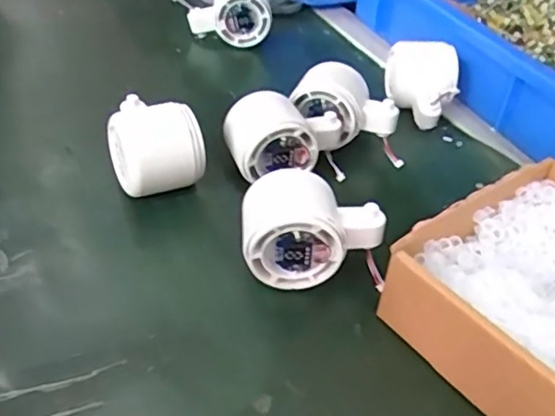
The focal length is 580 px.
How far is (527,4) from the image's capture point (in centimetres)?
67.0

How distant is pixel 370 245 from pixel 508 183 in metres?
0.099

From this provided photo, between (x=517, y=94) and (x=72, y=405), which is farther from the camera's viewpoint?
(x=517, y=94)

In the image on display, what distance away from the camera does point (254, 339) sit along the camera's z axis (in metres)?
0.328

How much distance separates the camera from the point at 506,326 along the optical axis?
0.962ft

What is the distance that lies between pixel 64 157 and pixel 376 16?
37.0cm

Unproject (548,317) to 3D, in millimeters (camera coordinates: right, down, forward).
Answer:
(142, 58, 306)

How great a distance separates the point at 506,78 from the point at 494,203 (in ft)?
0.526

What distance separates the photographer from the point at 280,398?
0.298 metres

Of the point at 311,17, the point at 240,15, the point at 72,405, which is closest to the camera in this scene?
the point at 72,405

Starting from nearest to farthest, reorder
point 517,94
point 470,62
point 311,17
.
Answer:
1. point 517,94
2. point 470,62
3. point 311,17

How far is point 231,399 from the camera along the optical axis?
292mm

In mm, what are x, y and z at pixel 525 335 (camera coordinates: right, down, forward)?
(124, 64, 292)

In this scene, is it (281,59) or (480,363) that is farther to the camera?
(281,59)

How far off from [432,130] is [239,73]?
0.216 meters

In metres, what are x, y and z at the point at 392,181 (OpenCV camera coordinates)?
(0.100, -0.023, 0.504)

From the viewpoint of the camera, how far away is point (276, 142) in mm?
400

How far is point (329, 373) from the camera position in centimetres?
31.6

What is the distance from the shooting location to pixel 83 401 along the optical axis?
282 mm

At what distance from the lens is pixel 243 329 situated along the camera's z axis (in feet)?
1.089

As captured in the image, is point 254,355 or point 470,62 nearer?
point 254,355

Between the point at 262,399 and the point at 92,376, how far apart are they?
0.087 metres

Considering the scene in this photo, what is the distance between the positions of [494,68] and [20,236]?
0.396 meters
